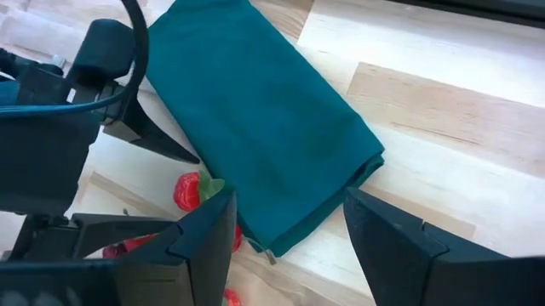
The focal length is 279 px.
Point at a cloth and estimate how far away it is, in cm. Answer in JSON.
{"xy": [265, 119], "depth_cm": 22.1}
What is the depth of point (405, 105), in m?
0.202
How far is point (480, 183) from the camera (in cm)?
18.2
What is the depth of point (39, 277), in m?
0.034
